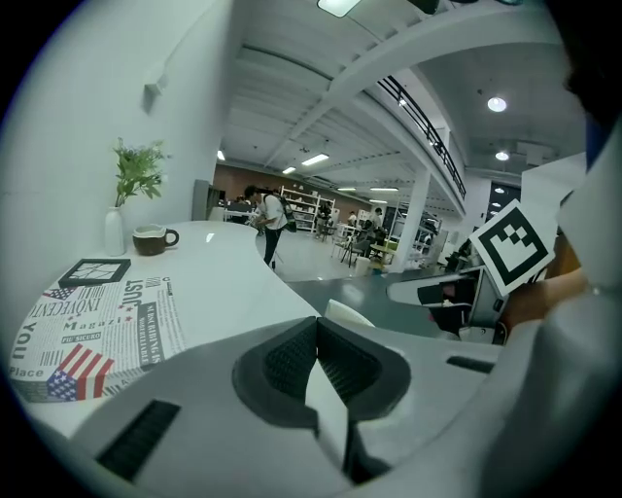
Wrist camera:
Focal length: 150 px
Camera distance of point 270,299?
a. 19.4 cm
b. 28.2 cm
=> b. 28.2 cm
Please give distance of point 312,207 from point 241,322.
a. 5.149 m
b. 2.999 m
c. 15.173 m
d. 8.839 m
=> a. 5.149 m
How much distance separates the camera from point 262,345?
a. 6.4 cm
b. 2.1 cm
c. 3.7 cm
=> a. 6.4 cm
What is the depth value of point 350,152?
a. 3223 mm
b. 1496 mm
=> a. 3223 mm
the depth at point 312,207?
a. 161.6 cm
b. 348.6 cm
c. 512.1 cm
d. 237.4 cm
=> c. 512.1 cm
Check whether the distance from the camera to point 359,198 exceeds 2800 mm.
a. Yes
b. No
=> a. Yes
